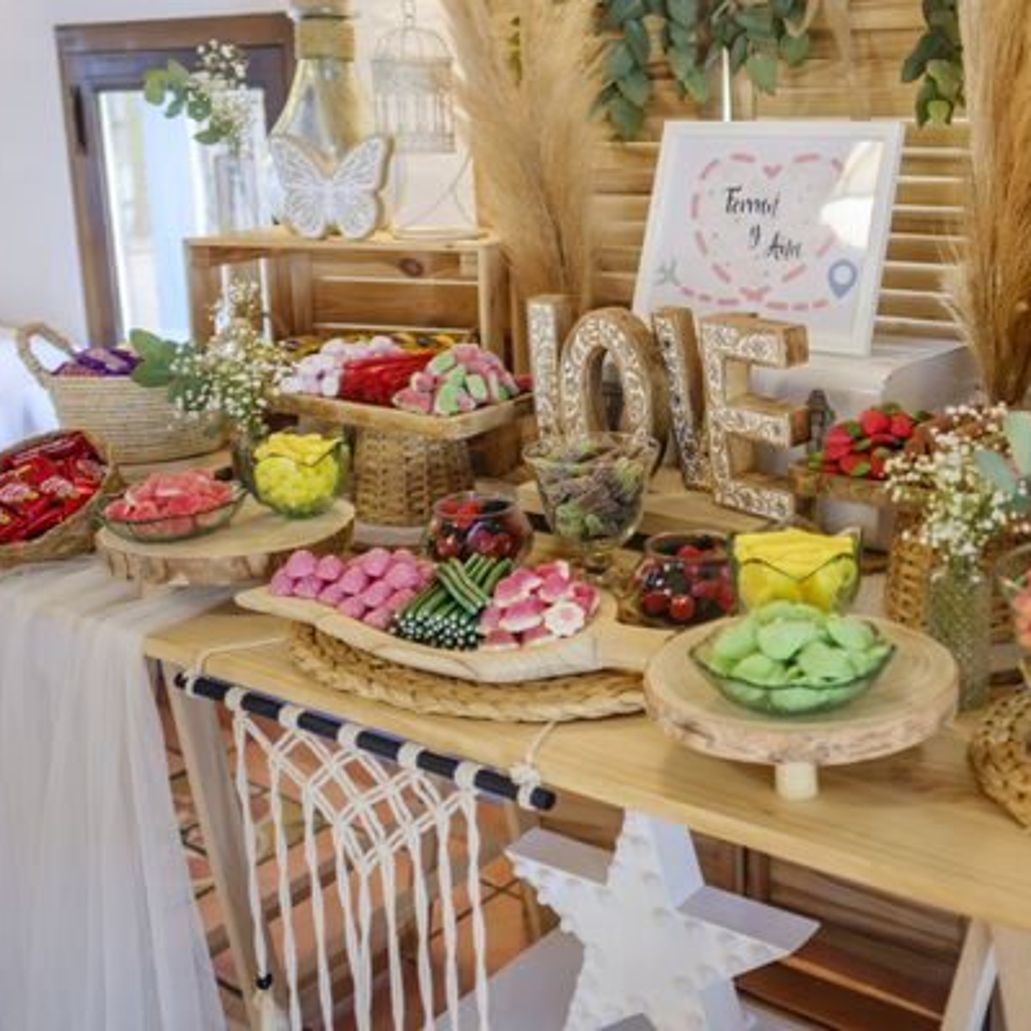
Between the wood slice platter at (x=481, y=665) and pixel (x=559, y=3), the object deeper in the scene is pixel (x=559, y=3).
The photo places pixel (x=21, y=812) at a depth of 1.98 m.
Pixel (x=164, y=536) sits 1.86 m from the camera.
